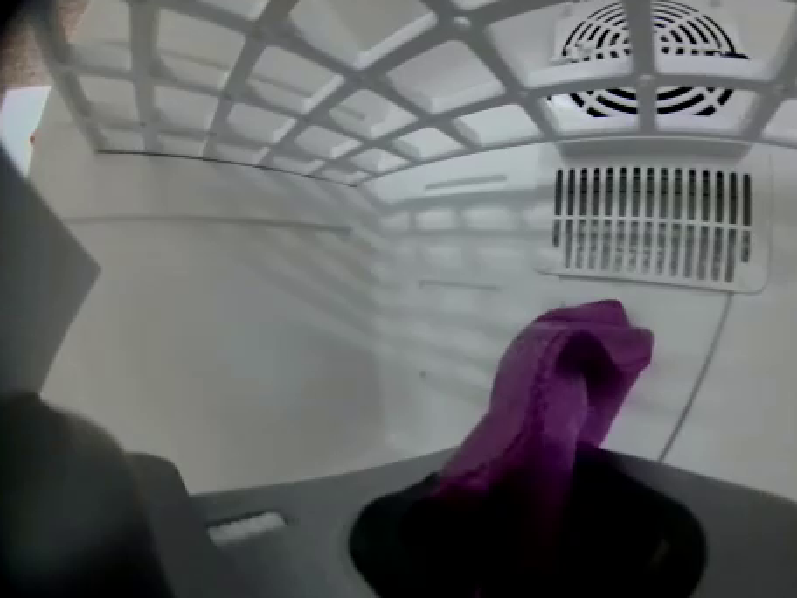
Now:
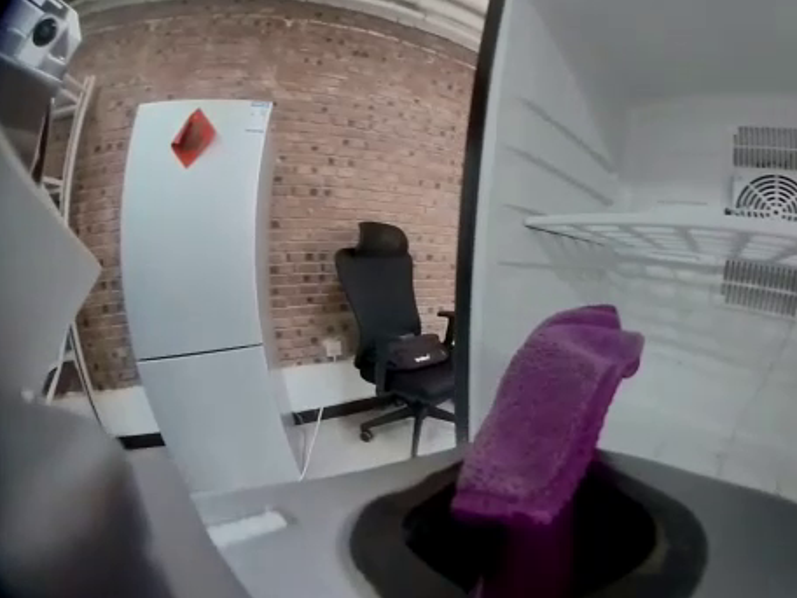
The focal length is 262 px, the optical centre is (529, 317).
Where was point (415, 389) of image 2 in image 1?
hidden
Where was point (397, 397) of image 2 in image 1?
hidden
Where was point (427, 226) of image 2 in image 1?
hidden
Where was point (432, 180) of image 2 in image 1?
hidden
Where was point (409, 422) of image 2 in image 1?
hidden
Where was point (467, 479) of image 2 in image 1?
on the gripper
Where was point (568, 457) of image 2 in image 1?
on the gripper
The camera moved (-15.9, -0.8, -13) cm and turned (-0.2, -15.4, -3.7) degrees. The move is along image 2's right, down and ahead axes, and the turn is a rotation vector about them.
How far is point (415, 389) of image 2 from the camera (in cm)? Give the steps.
Match in image 1: hidden, so can't triangulate
Depth ~ 105.2 cm
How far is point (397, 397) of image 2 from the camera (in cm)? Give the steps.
Match in image 1: hidden, so can't triangulate
Depth ~ 151.1 cm
